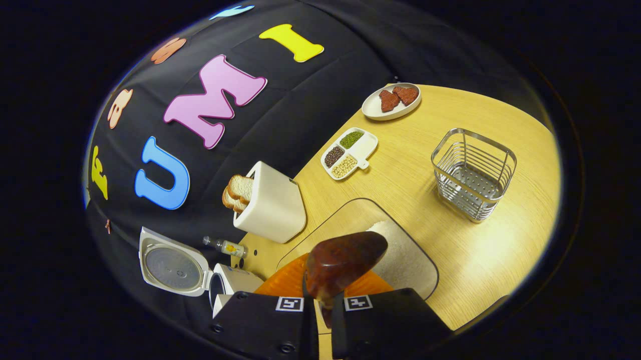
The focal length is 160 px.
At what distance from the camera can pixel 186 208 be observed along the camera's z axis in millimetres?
515

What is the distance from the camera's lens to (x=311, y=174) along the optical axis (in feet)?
1.660

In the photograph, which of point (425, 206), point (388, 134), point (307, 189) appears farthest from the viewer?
point (307, 189)

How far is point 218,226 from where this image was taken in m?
0.616

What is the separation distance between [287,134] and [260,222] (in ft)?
1.308

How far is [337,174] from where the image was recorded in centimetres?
40.3

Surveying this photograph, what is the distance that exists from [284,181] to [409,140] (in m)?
0.352

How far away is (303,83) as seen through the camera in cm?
50.4

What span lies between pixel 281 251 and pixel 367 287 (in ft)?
1.270

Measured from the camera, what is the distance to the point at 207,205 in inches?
22.03

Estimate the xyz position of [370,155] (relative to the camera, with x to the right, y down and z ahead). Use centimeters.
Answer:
(11.8, -7.8, 36.7)

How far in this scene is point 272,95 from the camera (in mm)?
487

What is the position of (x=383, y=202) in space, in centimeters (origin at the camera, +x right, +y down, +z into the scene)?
(11.6, 3.8, 28.2)

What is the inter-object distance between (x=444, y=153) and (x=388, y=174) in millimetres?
128

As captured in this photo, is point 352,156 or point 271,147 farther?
point 271,147

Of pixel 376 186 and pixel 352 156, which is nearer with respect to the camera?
pixel 376 186

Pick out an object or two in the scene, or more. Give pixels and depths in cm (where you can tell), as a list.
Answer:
- clear rice container (406, 260)
- wire chopstick holder (473, 172)
- white toaster (270, 202): 33.5 cm
- small bottle (225, 246): 48.0 cm
- wooden spoon (345, 260)

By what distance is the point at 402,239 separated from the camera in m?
0.213
